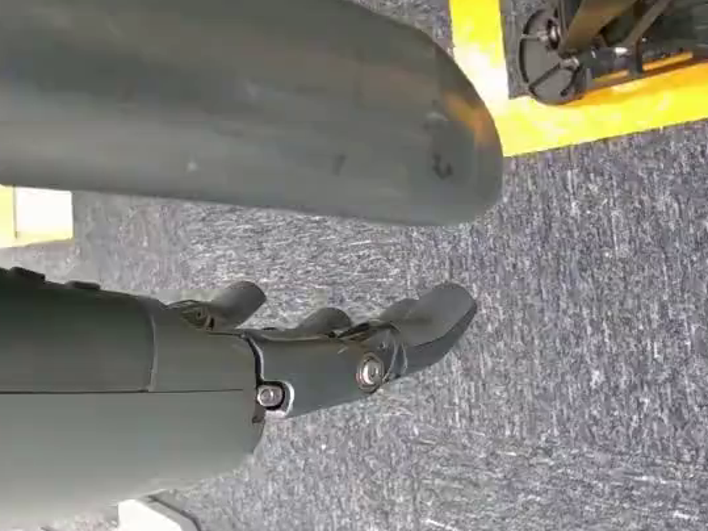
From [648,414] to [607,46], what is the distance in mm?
319

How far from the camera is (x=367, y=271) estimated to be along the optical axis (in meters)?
0.71

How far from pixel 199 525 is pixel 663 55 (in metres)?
0.94

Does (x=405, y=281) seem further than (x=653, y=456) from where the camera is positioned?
Yes

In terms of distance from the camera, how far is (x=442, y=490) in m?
0.66

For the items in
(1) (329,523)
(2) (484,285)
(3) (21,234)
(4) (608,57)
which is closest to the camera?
(4) (608,57)

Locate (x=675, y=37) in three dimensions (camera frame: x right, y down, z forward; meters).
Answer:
(0.256, -0.182, 0.462)

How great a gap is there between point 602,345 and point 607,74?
24.2 cm

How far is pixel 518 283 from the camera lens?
0.59 metres

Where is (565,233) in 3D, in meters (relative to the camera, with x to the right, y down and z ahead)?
(0.201, -0.031, 0.555)

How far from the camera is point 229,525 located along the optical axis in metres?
0.90

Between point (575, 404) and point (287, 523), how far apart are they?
1.537 feet

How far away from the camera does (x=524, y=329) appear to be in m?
0.59

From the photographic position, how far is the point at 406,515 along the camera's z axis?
27.15 inches

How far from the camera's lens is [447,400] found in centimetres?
64.9

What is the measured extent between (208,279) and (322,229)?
0.855ft

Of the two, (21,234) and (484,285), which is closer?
(484,285)

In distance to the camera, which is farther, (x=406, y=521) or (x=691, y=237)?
(x=406, y=521)

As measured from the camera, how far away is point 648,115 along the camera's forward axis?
50.4cm

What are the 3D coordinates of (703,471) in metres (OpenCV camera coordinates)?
(0.292, 0.172, 0.497)

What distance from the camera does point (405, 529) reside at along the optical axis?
2.272 ft

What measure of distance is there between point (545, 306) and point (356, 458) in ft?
1.05

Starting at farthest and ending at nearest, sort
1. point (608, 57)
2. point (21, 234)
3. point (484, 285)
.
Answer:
point (21, 234), point (484, 285), point (608, 57)
